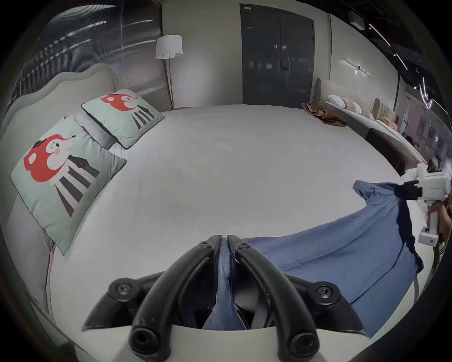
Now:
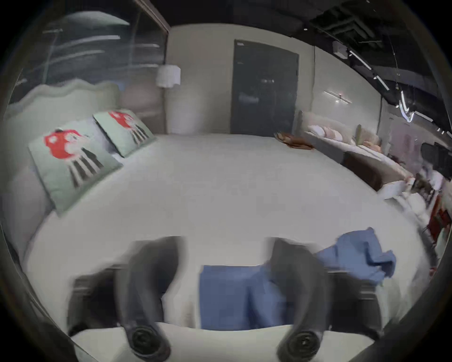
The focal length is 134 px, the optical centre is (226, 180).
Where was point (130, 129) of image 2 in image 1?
[130, 112]
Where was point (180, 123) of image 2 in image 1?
[187, 95]
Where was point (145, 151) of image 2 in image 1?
[153, 135]
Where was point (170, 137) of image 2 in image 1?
[180, 113]
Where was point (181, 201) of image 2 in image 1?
[230, 228]
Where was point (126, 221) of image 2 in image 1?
[152, 271]
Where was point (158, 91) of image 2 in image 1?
[159, 65]
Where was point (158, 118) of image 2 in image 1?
[163, 92]
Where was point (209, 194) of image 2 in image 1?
[268, 209]
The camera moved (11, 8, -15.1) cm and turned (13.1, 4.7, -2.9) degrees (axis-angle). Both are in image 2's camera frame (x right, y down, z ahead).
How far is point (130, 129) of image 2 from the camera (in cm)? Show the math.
Same point in image 1: (130, 112)
Lens distortion: too large to triangulate
Depth by eye ≈ 72.8 cm
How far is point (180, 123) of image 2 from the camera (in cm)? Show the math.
Same point in image 1: (187, 95)
Lens distortion: too large to triangulate
Depth by eye ≈ 253.9 cm
